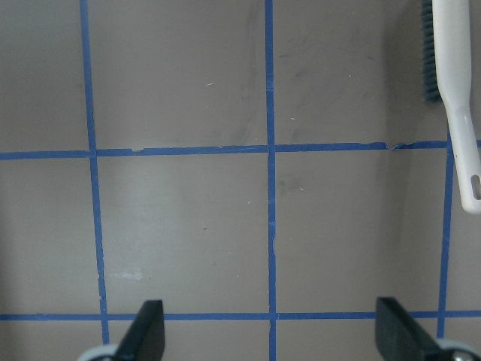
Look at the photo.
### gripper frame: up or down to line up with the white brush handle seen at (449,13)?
In the end effector's frame, the vertical direction toward the white brush handle seen at (449,13) is up.

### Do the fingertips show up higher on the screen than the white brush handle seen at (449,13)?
No.

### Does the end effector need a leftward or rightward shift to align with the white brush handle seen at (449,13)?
For the white brush handle seen at (449,13), it's right.

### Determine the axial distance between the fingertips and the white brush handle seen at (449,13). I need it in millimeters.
Looks like 253 millimeters.

